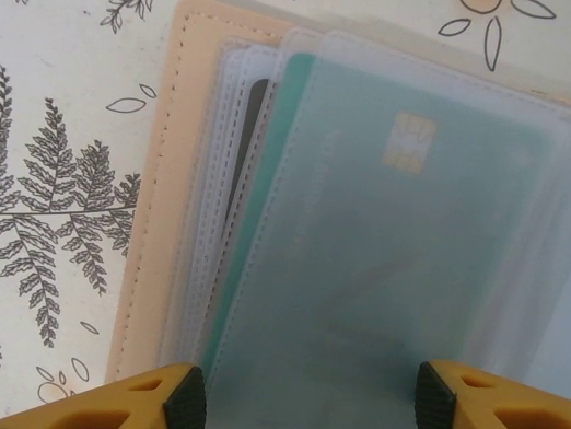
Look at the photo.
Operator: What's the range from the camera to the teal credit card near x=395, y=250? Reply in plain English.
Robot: In this image, the depth of the teal credit card near x=395, y=250 is roughly 91 millimetres.
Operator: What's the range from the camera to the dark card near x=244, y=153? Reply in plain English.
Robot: In this image, the depth of the dark card near x=244, y=153 is roughly 96 millimetres.
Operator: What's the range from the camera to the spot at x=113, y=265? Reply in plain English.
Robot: In this image, the depth of the spot at x=113, y=265 is roughly 109 millimetres.
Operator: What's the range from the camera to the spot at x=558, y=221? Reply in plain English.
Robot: In this image, the depth of the spot at x=558, y=221 is roughly 90 millimetres.
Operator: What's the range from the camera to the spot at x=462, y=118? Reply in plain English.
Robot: In this image, the depth of the spot at x=462, y=118 is roughly 86 millimetres.
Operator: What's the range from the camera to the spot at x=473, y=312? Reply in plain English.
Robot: In this image, the depth of the spot at x=473, y=312 is roughly 93 millimetres.
